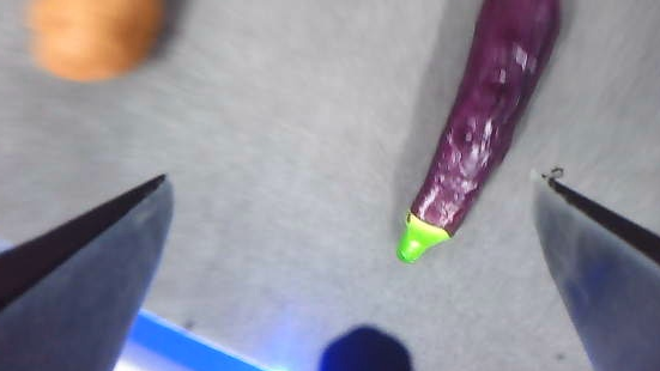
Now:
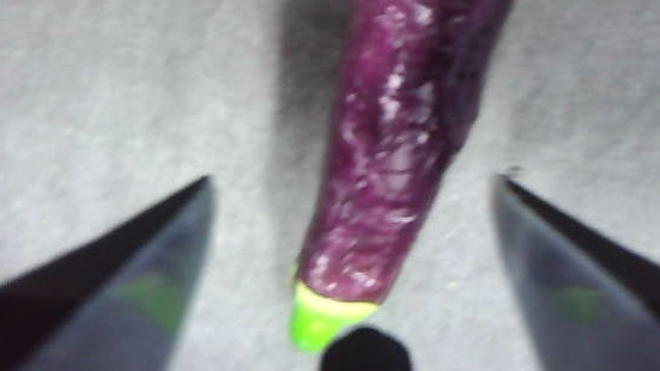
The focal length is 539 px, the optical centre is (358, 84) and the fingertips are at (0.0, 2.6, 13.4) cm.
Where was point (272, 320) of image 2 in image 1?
[384, 250]
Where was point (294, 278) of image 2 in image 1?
[407, 215]
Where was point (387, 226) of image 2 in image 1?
[461, 190]
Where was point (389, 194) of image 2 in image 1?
[465, 173]
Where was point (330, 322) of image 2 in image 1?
[422, 242]
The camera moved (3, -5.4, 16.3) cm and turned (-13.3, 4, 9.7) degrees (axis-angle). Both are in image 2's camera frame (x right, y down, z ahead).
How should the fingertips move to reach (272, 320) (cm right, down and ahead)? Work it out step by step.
Match in image 1: (384, 250)
Lens distortion: small
With the camera's turn undone = (384, 250) rotated by (13.3, -4, -9.7) degrees = (362, 117)
Disparity in y = 117 - 320 = -203 px
Pixels from centre = 117 - 84 = 33 px
Depth = (focal length * move down - pixels from centre * move ahead) / disparity = (539 * (-5.4) - 33 * 16.3) / (-203) = (-2910.6 - 537.9) / (-203) = -3448.5 / (-203) = 17.0 cm
Right of the camera = (x - centre x) * depth / focal length = (272 - 358) * 17.0 / 539 = -2.7 cm
Down from the camera = (y - centre y) * depth / focal length = (320 - 84) * 17.0 / 539 = 7.4 cm
From the fingertips = (right, down, depth) - fingertips = (-2.7, 7.4, 17.0) - (0.0, 2.6, 13.4) = (-2.7, 4.8, 3.6) cm
Between the fingers? no
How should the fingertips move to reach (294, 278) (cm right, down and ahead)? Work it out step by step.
Match in image 1: (407, 215)
Lens distortion: small
With the camera's turn undone = (407, 215) rotated by (13.3, -4, -9.7) degrees = (379, 81)
Disparity in y = 81 - 278 = -197 px
Pixels from centre = 81 - 84 = -3 px
Depth = (focal length * move down - pixels from centre * move ahead) / disparity = (539 * (-5.4) - (-3) * 16.3) / (-197) = (-2910.6 - (-48.9)) / (-197) = -2861.7 / (-197) = 14.5 cm
Right of the camera = (x - centre x) * depth / focal length = (294 - 358) * 14.5 / 539 = -1.7 cm
Down from the camera = (y - centre y) * depth / focal length = (278 - 84) * 14.5 / 539 = 5.2 cm
From the fingertips = (right, down, depth) - fingertips = (-1.7, 5.2, 14.5) - (0.0, 2.6, 13.4) = (-1.7, 2.6, 1.1) cm
Between the fingers? no
